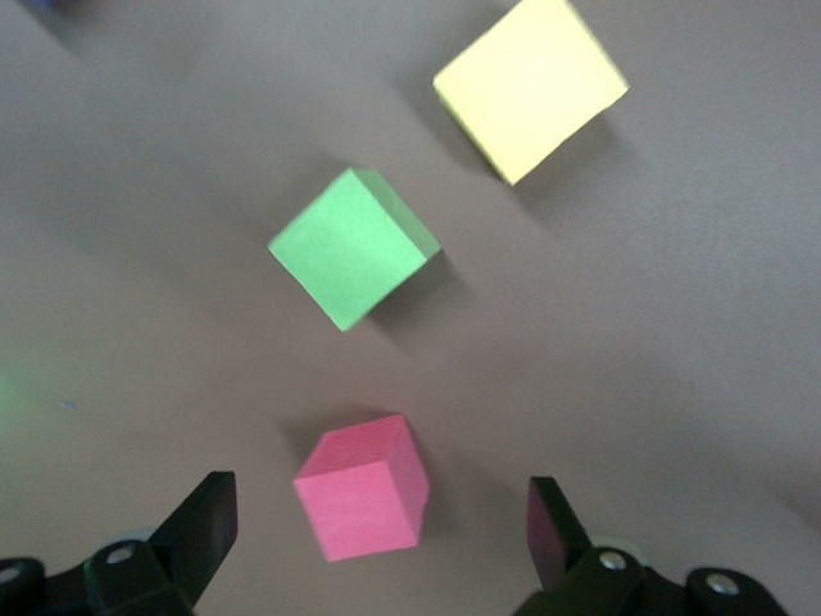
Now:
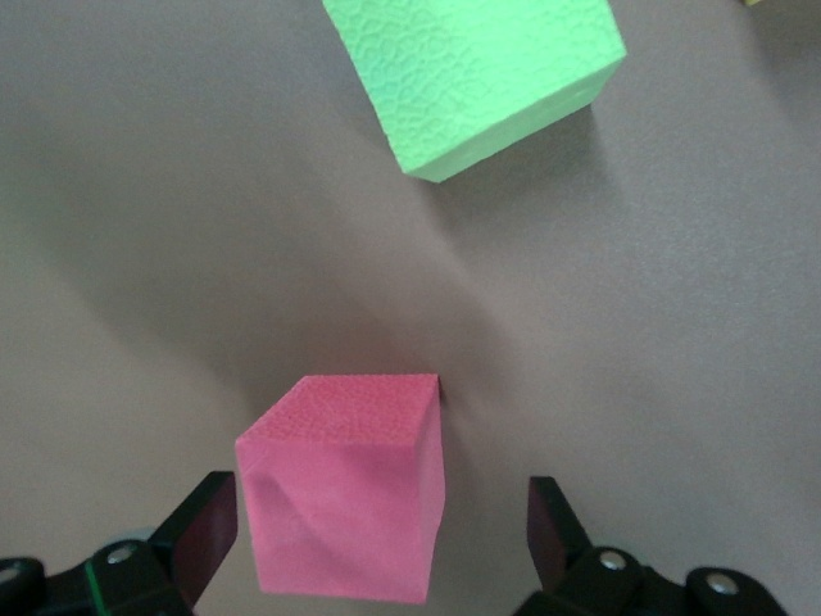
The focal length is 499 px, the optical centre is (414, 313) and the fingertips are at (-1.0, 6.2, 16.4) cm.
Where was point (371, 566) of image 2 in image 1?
[381, 533]
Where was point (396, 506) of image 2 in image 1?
[384, 494]
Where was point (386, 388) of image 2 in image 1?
[371, 429]
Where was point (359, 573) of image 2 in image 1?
[376, 538]
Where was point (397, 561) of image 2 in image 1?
[394, 527]
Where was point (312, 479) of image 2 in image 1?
[339, 492]
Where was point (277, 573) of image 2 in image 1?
[334, 548]
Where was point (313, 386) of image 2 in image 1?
[330, 438]
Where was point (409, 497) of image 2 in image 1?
[393, 489]
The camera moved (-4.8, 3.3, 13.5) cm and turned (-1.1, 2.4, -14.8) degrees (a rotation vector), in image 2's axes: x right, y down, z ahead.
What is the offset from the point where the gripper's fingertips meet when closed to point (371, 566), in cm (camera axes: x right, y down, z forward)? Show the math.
In image 1: (381, 533)
Lens distortion: small
With the camera's turn undone = (381, 533) rotated by (1.1, -2.4, 14.8) degrees = (307, 505)
Shift in x = 307 − 371 = -64 px
Pixels from centre = 307 − 414 = -107 px
Depth = (focal length × move right − pixels from centre × move ahead) ÷ shift = (499 × (-4.8) − (-107) × 13.5) ÷ (-64) = (-2395.2 − (-1444.5)) ÷ (-64) = -950.7 ÷ (-64) = 14.9 cm
Right of the camera = (x − centre x) × depth ÷ focal length = (371 − 414) × 14.9 ÷ 499 = -1.3 cm
Down from the camera = (y − centre y) × depth ÷ focal length = (566 − 313) × 14.9 ÷ 499 = 7.6 cm
From the fingertips = (right, down, depth) − fingertips = (-1.3, 7.6, 14.9) − (-1.0, 6.2, 16.4) = (-0.3, 1.4, -1.5) cm
Would closing now pinch that exact spot? maybe
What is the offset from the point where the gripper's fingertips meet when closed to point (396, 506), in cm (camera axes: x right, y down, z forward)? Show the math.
In image 1: (384, 494)
Lens distortion: small
With the camera's turn undone = (384, 494) rotated by (1.1, -2.4, 14.8) degrees = (319, 468)
Shift in x = 319 − 396 = -77 px
Pixels from centre = 319 − 414 = -95 px
Depth = (focal length × move right − pixels from centre × move ahead) ÷ shift = (499 × (-4.8) − (-95) × 13.5) ÷ (-77) = (-2395.2 − (-1282.5)) ÷ (-77) = -1112.7 ÷ (-77) = 14.5 cm
Right of the camera = (x − centre x) × depth ÷ focal length = (396 − 414) × 14.5 ÷ 499 = -0.5 cm
Down from the camera = (y − centre y) × depth ÷ focal length = (506 − 313) × 14.5 ÷ 499 = 5.6 cm
From the fingertips = (right, down, depth) − fingertips = (-0.5, 5.6, 14.5) − (-1.0, 6.2, 16.4) = (0.5, -0.6, -1.9) cm
Would closing now pinch that exact spot? yes
